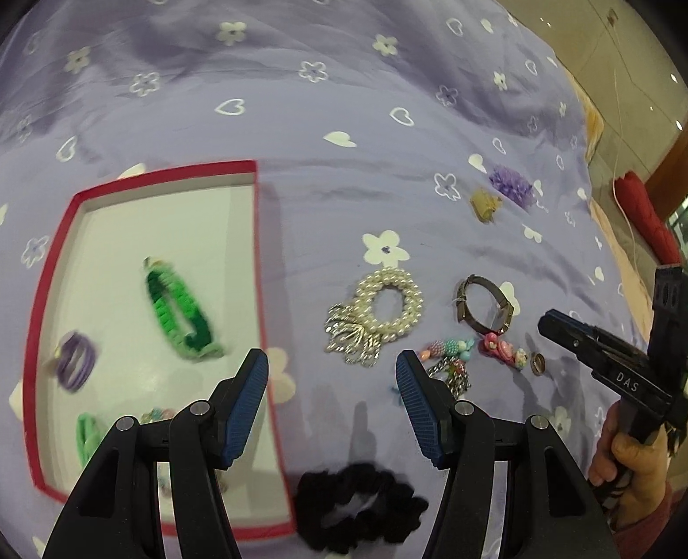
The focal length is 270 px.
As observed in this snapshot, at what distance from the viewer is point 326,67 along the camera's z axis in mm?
322

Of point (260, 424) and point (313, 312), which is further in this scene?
point (313, 312)

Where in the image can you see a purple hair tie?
(74, 361)

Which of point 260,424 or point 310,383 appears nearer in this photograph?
point 260,424

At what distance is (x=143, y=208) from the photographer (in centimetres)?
20.6

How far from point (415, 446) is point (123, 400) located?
0.210 m

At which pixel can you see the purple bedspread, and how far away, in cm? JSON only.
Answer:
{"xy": [344, 105], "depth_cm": 32.2}

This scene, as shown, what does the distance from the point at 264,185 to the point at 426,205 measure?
0.561ft

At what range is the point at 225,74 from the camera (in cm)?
27.2

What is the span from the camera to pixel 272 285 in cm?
20.0

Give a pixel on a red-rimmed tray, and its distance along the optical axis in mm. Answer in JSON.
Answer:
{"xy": [228, 278], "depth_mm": 195}

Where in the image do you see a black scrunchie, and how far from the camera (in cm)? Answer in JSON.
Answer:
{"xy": [358, 508], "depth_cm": 12.9}

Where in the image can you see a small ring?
[537,363]

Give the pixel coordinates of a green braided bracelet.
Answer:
[179,310]

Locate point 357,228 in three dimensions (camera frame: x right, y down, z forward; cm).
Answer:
(1.2, -4.6, 24.4)

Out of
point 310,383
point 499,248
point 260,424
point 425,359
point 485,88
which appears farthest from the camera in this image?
point 485,88

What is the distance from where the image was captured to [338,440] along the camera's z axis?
0.154 m

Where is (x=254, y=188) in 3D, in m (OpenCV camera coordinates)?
(-0.081, -0.084, 0.231)

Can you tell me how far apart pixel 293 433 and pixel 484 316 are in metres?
0.196

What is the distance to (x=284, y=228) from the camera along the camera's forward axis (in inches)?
8.98

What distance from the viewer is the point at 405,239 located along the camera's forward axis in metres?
0.251

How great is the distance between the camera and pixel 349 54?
324mm

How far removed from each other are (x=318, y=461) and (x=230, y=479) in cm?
5.8
